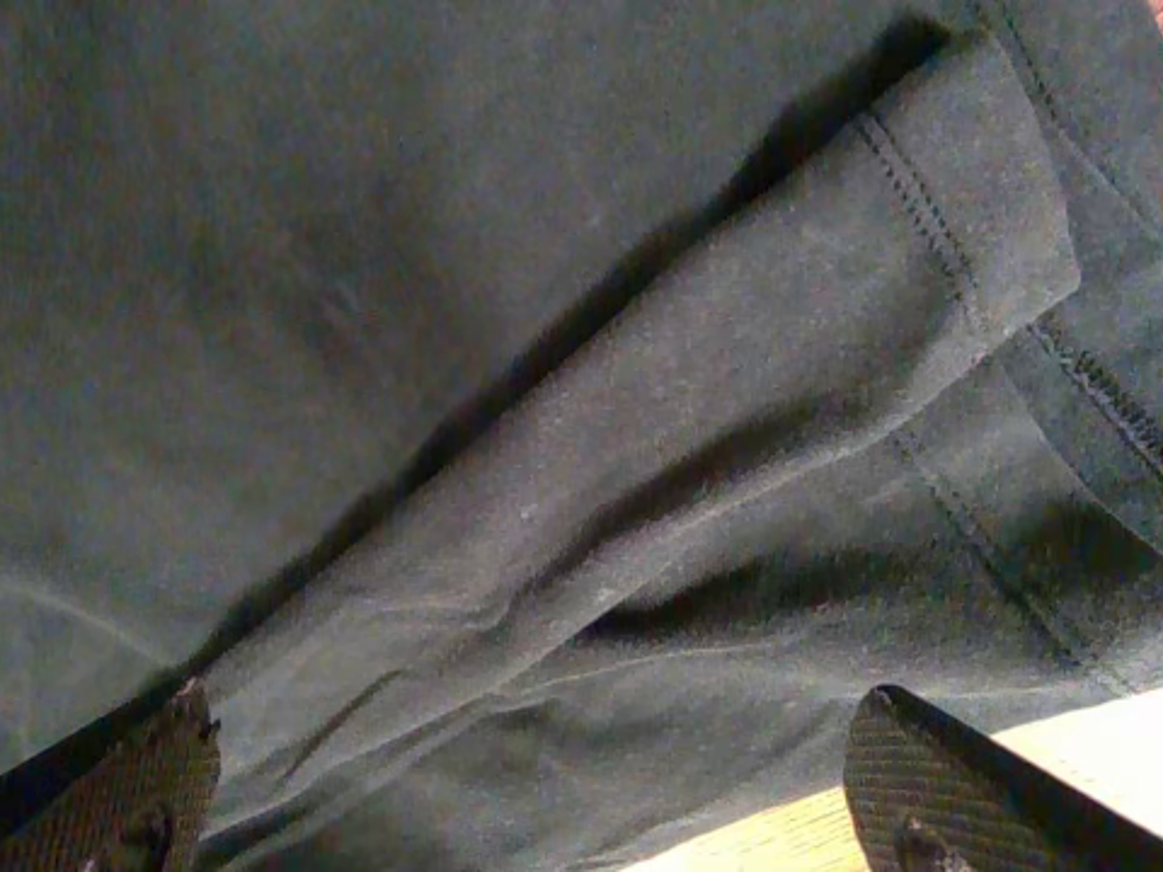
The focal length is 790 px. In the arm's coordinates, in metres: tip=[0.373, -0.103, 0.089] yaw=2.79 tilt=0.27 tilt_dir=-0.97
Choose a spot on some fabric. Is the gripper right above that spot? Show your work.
Fabric: pixel (551, 379)
Where the gripper would land: (618, 482)
Error right in the picture ≈ -0.016 m
Error up in the picture ≈ 0.023 m
Picture right, in the arm's axes = (cos(yaw), sin(yaw)) = (cos(2.79), sin(2.79)) = (-0.939, 0.344)
Picture up, in the arm's axes = (-sin(yaw), cos(yaw)) = (-0.344, -0.939)
Move = error right * picture right + error up * picture up = -0.016 * (-0.939, 0.344) + 0.023 * (-0.344, -0.939) = (0.007, -0.027) m
Target = tip + move = (0.373, -0.103) + (0.007, -0.027) = (0.380, -0.130) m
Length of the move = sqrt(0.007^2 + (-0.027)^2) = 0.028 m
Lined up (within 0.02 m)? 0.028 >= 0.02, so no
